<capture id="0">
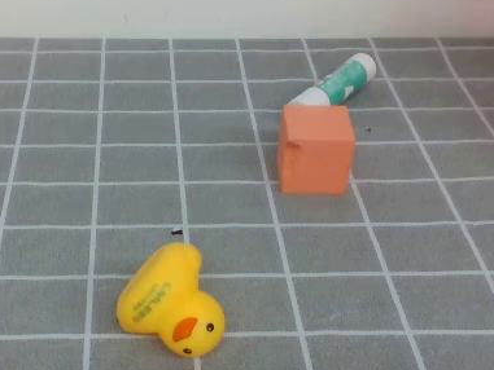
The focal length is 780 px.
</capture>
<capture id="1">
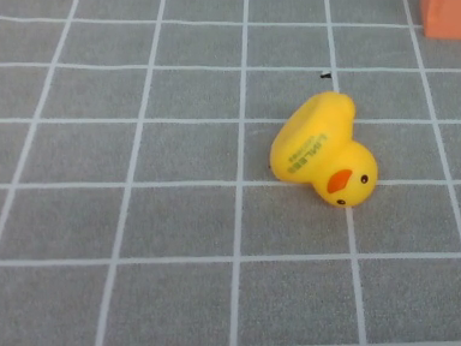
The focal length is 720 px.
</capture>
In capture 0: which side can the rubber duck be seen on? Left.
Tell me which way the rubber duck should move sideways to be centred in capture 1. Left.
